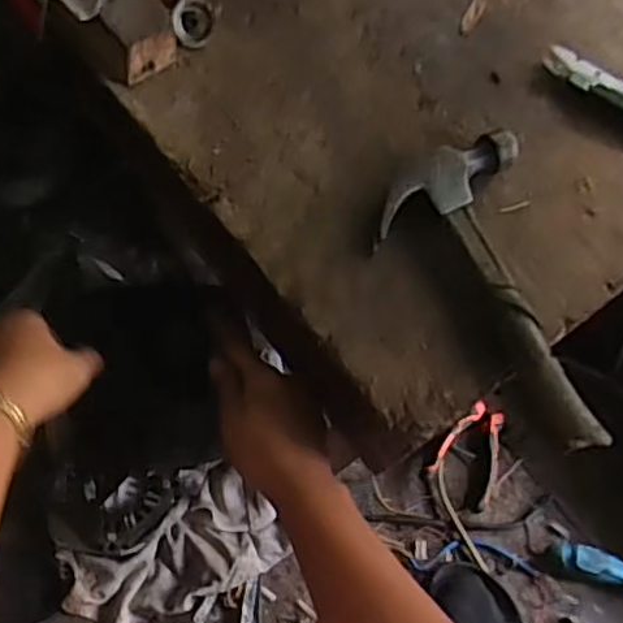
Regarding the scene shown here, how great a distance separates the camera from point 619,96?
580 millimetres

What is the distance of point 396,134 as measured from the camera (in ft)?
1.787

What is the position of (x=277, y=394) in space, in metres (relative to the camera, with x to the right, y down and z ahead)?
(-0.027, 0.062, 0.538)

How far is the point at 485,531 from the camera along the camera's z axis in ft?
2.586

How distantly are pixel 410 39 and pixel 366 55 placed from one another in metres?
0.034

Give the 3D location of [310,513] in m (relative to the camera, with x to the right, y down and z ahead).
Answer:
(-0.002, 0.127, 0.457)

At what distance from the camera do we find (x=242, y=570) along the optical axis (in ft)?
2.266

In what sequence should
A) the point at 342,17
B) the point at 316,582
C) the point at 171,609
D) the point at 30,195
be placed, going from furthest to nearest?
the point at 30,195 → the point at 171,609 → the point at 342,17 → the point at 316,582

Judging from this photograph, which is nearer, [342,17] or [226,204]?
[226,204]

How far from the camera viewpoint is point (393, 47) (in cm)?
57.4

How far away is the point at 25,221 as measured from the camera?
79.1 cm

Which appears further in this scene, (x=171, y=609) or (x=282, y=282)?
(x=171, y=609)

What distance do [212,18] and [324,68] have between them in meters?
0.083

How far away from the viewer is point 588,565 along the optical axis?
2.478 feet

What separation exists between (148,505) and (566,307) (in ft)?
1.329

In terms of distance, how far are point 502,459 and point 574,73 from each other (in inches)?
15.46

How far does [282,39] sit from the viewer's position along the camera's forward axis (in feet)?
1.843

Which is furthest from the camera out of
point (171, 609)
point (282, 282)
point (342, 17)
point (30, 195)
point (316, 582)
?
point (30, 195)

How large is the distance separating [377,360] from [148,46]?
245mm

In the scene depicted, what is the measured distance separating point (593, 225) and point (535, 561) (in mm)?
394

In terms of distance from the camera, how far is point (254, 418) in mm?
506

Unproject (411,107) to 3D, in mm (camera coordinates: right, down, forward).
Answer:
(60, -128, 555)
